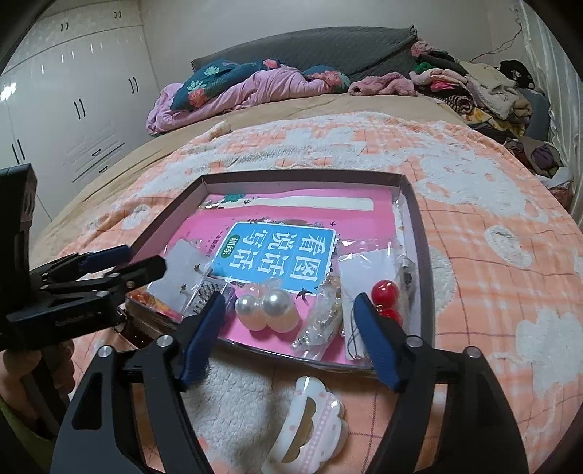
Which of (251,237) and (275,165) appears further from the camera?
(275,165)

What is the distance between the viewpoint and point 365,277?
136 millimetres

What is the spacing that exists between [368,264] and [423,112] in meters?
0.885

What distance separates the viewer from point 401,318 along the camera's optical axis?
113 mm

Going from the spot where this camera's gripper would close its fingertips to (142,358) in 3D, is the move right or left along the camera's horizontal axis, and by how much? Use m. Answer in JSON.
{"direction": "left", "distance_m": 0.054}

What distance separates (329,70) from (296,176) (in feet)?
4.433

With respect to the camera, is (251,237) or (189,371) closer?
(189,371)

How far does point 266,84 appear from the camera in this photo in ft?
3.835

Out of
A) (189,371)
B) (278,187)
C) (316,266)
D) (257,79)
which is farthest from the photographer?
(257,79)

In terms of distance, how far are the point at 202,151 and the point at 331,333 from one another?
0.628 m

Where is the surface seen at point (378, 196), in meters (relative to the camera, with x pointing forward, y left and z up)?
(0.268, -0.114, 0.055)

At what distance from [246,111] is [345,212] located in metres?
1.181

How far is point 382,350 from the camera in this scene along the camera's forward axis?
0.076 meters

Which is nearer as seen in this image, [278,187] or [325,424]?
[325,424]

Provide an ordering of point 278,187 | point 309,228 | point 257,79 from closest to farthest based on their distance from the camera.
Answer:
point 309,228 < point 278,187 < point 257,79

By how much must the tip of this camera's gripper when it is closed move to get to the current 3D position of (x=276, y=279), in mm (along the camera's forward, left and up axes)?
(75, 13, 0)

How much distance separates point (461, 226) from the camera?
205 mm

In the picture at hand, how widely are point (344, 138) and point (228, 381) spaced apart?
1.689ft

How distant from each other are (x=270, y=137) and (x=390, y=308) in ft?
1.800

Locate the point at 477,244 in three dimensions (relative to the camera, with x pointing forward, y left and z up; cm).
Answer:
(18.1, -20.7, -0.5)

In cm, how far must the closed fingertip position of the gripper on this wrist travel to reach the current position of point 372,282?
5.2

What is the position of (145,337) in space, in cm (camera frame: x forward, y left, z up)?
(12.6, 10.5, -7.1)

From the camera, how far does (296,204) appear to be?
28.9 centimetres

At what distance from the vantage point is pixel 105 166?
1643 millimetres

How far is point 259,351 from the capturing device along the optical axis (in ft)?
0.394

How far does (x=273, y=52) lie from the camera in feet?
4.766

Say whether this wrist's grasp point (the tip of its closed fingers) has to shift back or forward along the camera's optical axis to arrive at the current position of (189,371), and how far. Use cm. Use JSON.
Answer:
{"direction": "back", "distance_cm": 6.7}
